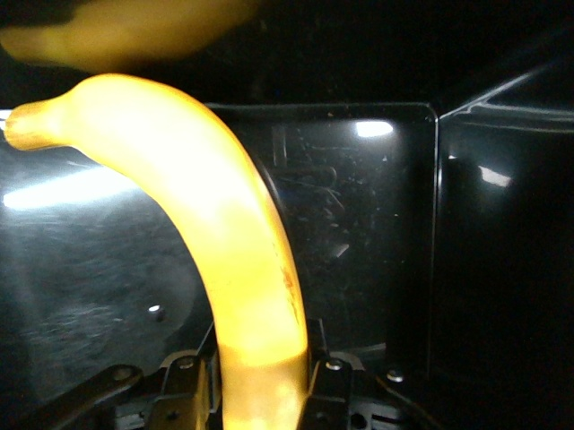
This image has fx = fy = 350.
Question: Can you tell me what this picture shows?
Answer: A yellow banana is held by a black gripper over a shiny black bin, with its reflection visible in the bin's wall.

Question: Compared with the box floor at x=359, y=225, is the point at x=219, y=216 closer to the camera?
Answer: Yes.

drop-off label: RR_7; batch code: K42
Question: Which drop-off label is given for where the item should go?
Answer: The drop-off label is RR_7.

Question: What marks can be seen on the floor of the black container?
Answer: Light scratches and scuffs

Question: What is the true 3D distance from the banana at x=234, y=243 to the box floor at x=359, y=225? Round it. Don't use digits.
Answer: Nine centimetres.

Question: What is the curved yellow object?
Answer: It is a banana, possibly a toy one.

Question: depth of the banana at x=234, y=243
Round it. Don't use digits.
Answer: Eleven centimetres.

